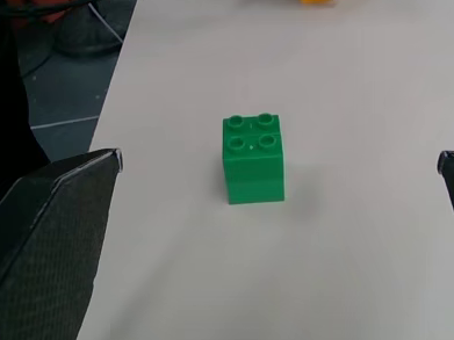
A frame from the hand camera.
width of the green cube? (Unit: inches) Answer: roughly 1 inch
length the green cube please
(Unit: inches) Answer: Around 2 inches, longest side.
